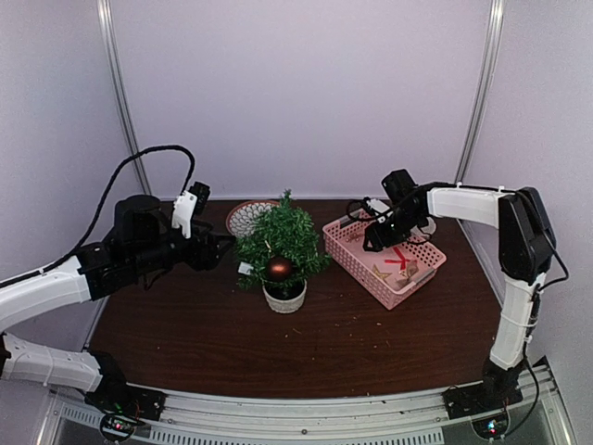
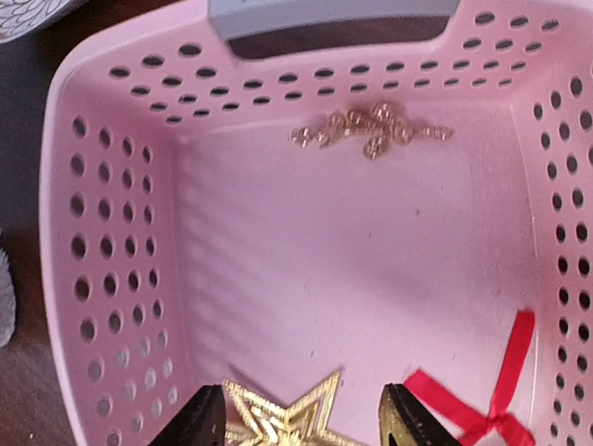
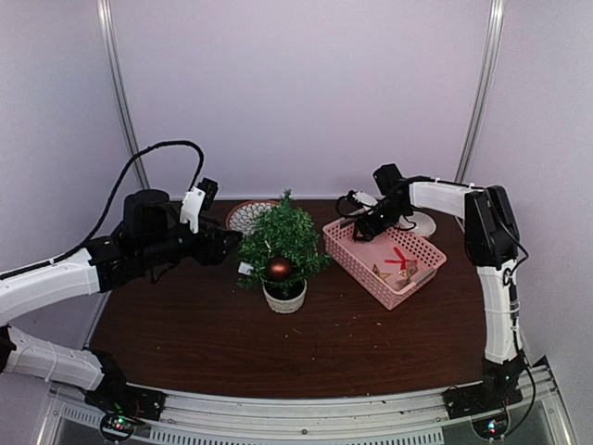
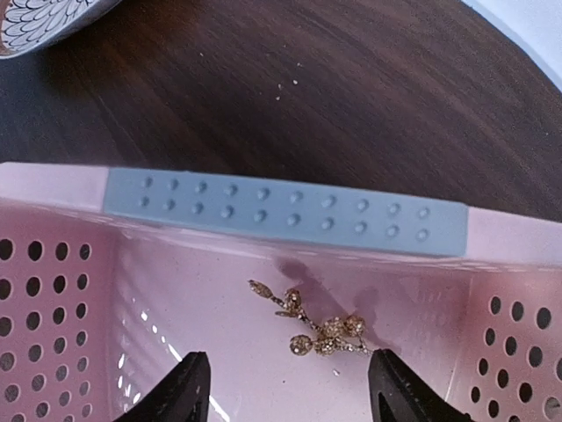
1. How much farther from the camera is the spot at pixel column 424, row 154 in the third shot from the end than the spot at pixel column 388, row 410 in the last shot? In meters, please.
0.078 m
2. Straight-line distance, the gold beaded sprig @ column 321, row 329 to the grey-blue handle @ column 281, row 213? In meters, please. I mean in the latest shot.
0.093 m
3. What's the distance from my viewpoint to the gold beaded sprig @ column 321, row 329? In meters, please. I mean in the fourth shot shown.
0.130 m
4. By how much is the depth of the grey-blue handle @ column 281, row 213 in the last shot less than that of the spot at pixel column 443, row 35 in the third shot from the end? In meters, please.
0.046 m
